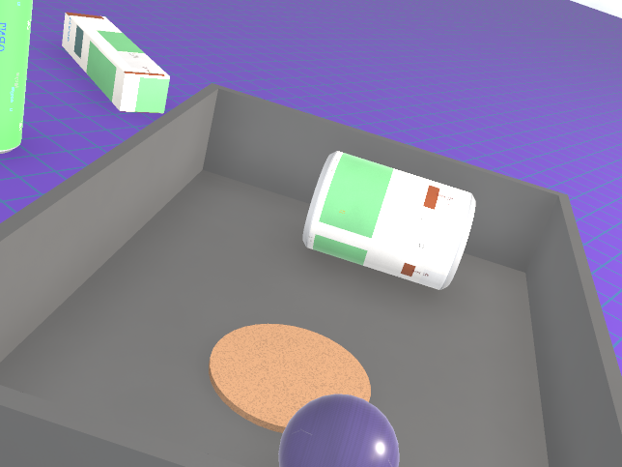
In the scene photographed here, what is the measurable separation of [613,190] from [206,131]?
1.736 feet

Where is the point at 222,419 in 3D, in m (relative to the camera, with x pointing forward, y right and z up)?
(0.375, -0.044, -0.092)

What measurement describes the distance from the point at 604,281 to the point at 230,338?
371 mm

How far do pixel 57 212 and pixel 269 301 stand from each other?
150 millimetres

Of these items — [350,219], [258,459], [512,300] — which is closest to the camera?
[258,459]

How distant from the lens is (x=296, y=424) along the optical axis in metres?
0.32

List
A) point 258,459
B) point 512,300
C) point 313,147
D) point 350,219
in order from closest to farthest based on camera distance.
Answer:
point 258,459
point 350,219
point 512,300
point 313,147

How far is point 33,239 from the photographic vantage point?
36.7 cm

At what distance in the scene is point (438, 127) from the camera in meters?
0.94

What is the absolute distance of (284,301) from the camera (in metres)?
0.49

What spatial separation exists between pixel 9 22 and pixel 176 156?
14.4 cm

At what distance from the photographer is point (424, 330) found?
1.626 feet

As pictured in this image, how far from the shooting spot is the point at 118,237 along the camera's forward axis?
1.590ft

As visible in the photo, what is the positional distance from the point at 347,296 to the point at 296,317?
0.05 m

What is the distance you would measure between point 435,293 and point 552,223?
0.11 metres

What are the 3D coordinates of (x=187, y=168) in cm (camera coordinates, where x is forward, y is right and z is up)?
(59.2, -9.6, 5.1)

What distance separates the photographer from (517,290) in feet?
1.91

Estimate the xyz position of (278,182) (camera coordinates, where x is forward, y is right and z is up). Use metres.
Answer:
(0.628, -0.027, 0.043)

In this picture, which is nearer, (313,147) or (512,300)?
(512,300)

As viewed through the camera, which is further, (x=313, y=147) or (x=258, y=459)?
(x=313, y=147)

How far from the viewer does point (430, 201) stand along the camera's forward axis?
0.51 m

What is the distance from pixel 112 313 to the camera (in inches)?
16.95
